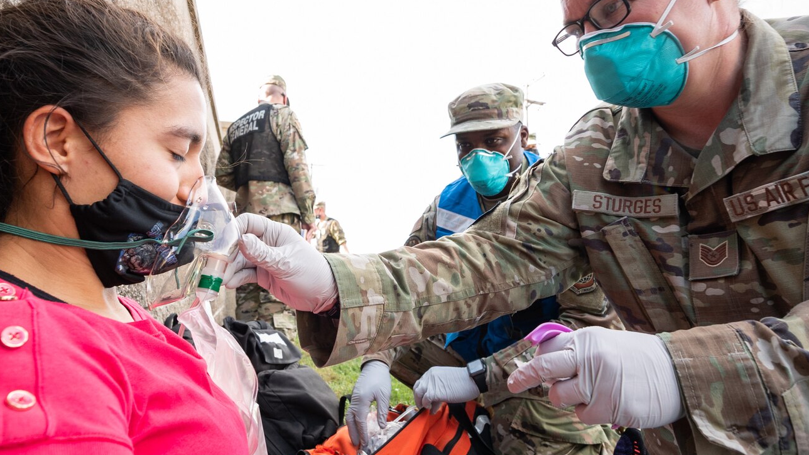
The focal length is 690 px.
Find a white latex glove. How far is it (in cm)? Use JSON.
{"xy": [606, 377], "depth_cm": 60.1}
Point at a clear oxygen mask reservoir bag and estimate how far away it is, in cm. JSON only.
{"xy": [199, 312], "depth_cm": 66.4}
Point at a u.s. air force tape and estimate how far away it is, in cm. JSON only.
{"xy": [798, 187], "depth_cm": 71.3}
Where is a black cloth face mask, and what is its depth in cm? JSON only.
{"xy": [120, 231], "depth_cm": 52.5}
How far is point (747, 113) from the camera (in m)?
0.762
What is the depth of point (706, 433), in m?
0.572
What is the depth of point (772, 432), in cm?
56.4
